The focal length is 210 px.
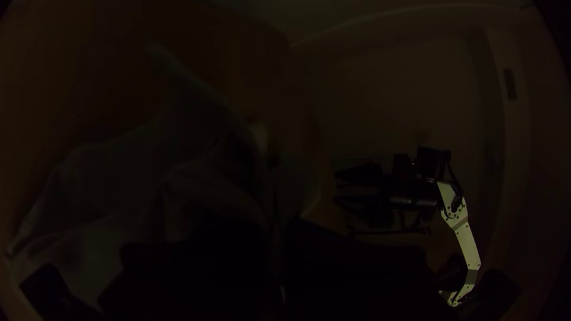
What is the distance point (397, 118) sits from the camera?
119.1cm

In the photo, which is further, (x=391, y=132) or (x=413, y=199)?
(x=391, y=132)

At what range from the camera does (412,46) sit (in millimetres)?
904

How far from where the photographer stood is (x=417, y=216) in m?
0.321

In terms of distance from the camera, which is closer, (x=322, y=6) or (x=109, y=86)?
(x=109, y=86)

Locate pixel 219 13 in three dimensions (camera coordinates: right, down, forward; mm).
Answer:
(-95, -266, 286)

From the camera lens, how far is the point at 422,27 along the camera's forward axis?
64.8cm

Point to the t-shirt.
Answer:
[137,172]

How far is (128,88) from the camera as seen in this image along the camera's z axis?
0.152 meters

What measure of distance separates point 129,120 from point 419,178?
0.435m

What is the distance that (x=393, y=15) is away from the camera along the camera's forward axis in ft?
1.760

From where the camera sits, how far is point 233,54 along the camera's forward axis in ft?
0.990

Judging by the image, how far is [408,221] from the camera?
1.093 ft

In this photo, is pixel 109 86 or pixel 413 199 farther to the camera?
pixel 413 199

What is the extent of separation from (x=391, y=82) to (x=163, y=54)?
4.316 feet

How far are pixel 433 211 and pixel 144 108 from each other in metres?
0.481

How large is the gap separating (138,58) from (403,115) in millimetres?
1448

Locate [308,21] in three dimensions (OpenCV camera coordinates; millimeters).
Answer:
(112, -437, 519)
